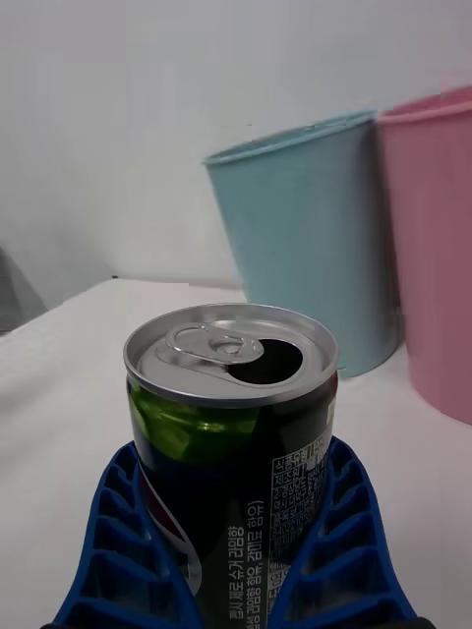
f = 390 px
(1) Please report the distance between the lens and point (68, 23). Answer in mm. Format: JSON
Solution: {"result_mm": 588}
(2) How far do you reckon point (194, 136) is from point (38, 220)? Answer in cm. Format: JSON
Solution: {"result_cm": 68}
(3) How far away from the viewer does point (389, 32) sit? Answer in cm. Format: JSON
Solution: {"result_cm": 33}
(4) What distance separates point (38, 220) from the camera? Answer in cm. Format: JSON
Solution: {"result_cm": 103}
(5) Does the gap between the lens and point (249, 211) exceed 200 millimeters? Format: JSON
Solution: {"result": true}
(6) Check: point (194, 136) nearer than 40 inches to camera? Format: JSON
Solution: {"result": true}
